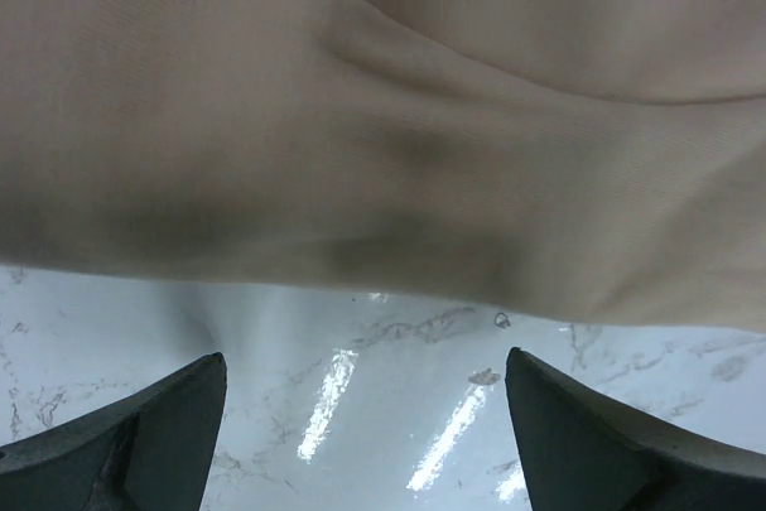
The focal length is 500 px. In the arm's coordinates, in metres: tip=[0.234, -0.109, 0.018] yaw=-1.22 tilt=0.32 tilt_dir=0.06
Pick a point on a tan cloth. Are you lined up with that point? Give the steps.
Tan cloth: pixel (548, 158)
Going straight down, the gripper lands at: (360, 344)
Offset right in the picture: about 0.047 m
Offset up in the picture: about 0.061 m
Picture right, in the arm's axes = (cos(yaw), sin(yaw)) = (cos(-1.22), sin(-1.22)) = (0.344, -0.939)
Picture up, in the arm's axes = (-sin(yaw), cos(yaw)) = (0.939, 0.344)
Move = offset right * picture right + offset up * picture up = 0.047 * (0.344, -0.939) + 0.061 * (0.939, 0.344) = (0.073, -0.023) m
Target = tip + move = (0.234, -0.109) + (0.073, -0.023) = (0.307, -0.132) m
Distance to move = sqrt(0.073^2 + (-0.023)^2) = 0.077 m
Lined up (within 0.02 m)? 0.077 >= 0.02, so no
